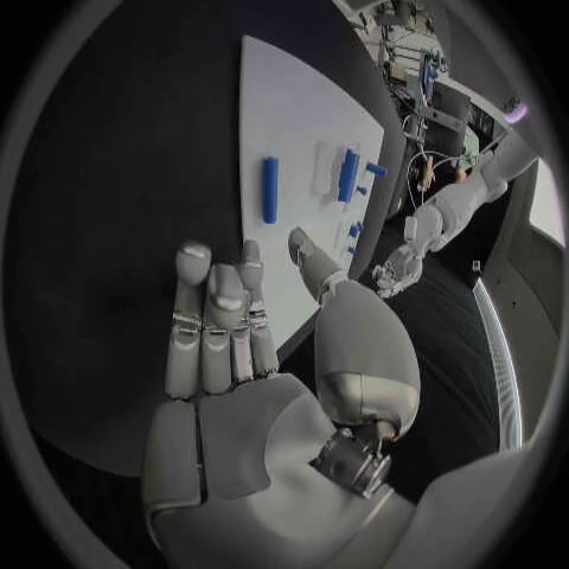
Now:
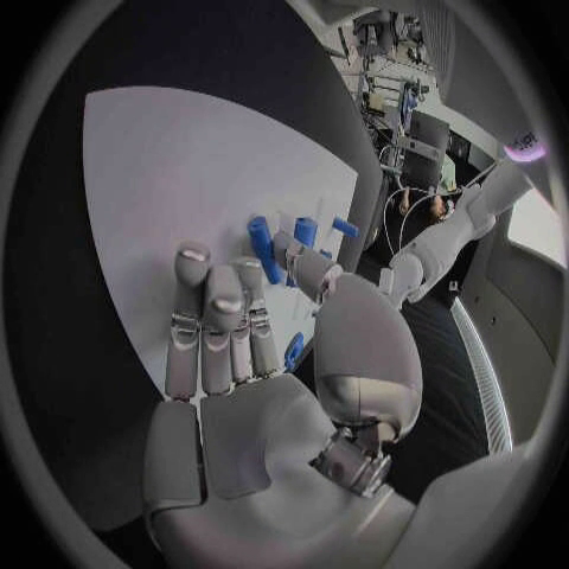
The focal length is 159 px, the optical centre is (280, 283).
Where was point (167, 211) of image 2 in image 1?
[281, 114]
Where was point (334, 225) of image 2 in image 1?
[367, 168]
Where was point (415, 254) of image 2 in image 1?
[435, 207]
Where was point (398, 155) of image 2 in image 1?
[421, 125]
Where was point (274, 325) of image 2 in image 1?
[324, 237]
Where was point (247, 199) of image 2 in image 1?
[319, 125]
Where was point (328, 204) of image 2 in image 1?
[363, 147]
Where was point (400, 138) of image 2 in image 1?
[422, 107]
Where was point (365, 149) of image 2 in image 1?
[390, 110]
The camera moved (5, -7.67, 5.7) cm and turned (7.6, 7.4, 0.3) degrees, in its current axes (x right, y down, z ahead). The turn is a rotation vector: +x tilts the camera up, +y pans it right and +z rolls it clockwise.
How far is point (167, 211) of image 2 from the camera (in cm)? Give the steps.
Same point in image 1: (281, 114)
Lens distortion: too large to triangulate
Depth ≈ 7.5 cm
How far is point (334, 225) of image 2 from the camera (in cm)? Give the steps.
Same point in image 1: (367, 168)
Lens distortion: too large to triangulate
Depth ≈ 23.7 cm
